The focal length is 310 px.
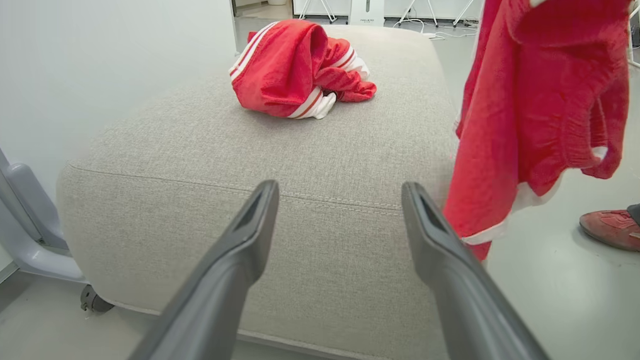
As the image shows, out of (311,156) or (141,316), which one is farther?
(141,316)

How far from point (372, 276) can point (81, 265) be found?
0.389 metres

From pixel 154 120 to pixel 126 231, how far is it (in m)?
0.147

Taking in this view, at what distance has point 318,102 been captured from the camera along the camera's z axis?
0.390 metres

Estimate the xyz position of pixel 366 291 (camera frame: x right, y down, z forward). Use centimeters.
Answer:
(4.7, 11.2, 31.1)

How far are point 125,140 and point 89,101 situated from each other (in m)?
0.405

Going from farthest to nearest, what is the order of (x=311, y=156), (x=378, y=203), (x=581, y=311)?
(x=581, y=311) > (x=311, y=156) > (x=378, y=203)

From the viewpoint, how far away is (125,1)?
0.719 metres

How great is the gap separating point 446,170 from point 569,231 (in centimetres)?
58.9

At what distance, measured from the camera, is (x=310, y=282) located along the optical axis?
320 millimetres

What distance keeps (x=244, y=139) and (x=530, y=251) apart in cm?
63.8

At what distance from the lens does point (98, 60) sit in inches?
26.64

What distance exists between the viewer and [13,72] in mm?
517

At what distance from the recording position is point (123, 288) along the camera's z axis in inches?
16.14

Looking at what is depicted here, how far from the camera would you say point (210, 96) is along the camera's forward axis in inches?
18.06

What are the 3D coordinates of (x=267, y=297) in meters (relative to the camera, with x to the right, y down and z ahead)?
(-0.058, 0.131, 0.347)

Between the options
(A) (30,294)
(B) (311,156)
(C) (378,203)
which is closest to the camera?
(C) (378,203)

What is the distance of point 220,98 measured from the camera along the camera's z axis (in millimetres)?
449

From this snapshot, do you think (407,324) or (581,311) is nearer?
(407,324)

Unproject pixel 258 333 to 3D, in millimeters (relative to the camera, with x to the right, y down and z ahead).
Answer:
(-78, 196, 396)

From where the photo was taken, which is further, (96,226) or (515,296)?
(515,296)

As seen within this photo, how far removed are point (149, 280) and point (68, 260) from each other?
0.307 m

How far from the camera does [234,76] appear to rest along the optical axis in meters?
0.397
